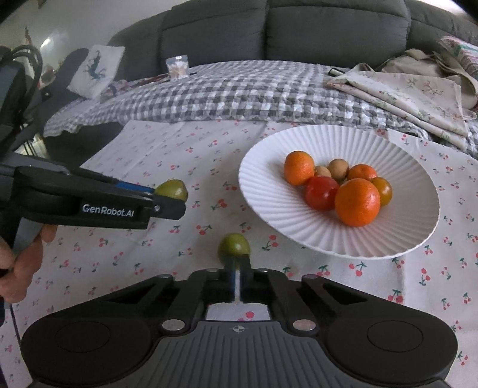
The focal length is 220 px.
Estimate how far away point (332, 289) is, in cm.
7.6
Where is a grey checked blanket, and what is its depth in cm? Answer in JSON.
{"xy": [259, 90], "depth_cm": 40.1}
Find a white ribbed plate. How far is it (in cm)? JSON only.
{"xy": [407, 221], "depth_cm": 16.2}
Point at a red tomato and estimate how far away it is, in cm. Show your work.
Pixel: (321, 189)
Opposite edges: (317, 210), (325, 176)
Size in pixels = sqrt((325 - 317)**2 + (210 - 176)**2) = 35 px
Actual size ~ 3.3 cm
Distance from the camera = focal length * actual size / size in pixels = 220 * 3.3 / 35 = 20.7 cm
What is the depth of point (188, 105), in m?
0.449
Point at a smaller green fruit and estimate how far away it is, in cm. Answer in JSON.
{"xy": [175, 187], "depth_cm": 19.6}
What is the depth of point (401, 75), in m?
0.368
